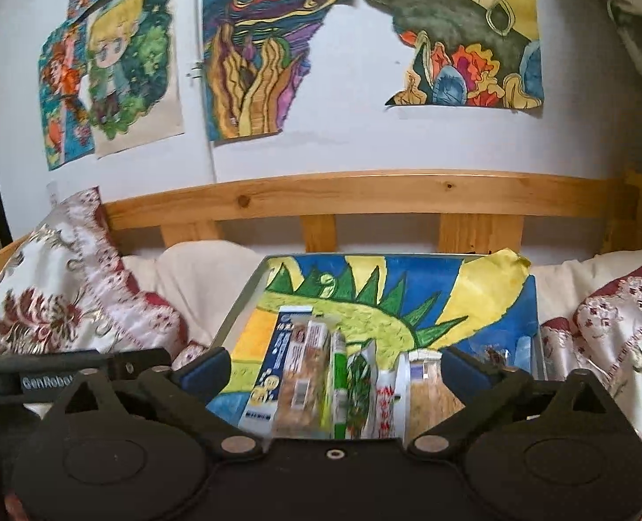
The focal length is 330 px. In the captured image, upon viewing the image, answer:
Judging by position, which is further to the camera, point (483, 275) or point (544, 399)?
point (483, 275)

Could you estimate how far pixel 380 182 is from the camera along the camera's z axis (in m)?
0.41

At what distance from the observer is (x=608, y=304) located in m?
0.22

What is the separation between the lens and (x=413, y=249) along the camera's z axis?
1.457 feet

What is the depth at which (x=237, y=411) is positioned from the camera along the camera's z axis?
324 mm

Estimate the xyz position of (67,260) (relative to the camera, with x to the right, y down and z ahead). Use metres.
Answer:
(-0.404, -0.004, 0.409)

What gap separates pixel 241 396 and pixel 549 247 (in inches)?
18.02

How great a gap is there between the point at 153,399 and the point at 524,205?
1.443 ft

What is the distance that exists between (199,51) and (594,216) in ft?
2.16

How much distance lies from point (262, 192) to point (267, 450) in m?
0.42

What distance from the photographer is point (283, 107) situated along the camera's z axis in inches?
18.04

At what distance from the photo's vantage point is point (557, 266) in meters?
0.33

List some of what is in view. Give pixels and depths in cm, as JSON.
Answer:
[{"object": "snacks", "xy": [332, 390], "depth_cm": 30.2}, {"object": "tray", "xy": [240, 315], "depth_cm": 41.8}]

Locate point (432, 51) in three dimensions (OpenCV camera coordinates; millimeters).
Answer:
(151, -295, 375)

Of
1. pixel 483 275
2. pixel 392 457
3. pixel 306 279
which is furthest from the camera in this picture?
pixel 306 279

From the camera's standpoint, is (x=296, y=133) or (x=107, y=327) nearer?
(x=107, y=327)

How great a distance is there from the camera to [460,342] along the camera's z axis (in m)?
0.32

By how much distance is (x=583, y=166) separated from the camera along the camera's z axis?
371 mm
